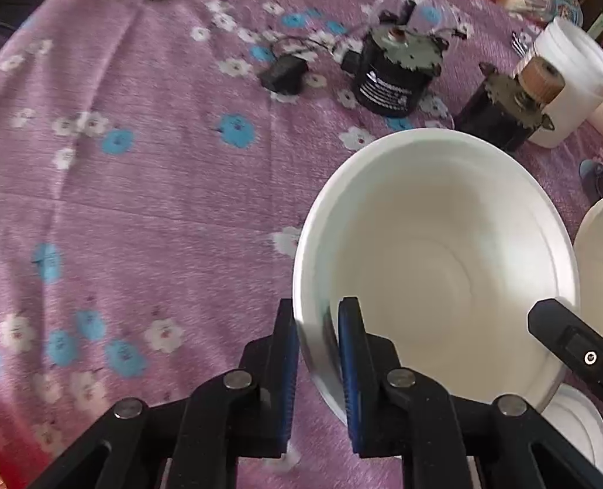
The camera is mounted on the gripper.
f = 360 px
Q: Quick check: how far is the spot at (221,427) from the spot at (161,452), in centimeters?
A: roughly 1.9 centimeters
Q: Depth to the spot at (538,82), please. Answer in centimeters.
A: roughly 19.4 centimeters
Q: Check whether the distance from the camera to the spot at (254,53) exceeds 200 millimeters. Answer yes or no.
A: yes
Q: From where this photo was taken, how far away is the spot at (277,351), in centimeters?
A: roughly 9.3 centimeters
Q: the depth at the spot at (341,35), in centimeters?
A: roughly 28.7 centimeters
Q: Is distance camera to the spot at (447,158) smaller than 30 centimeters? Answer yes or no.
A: yes
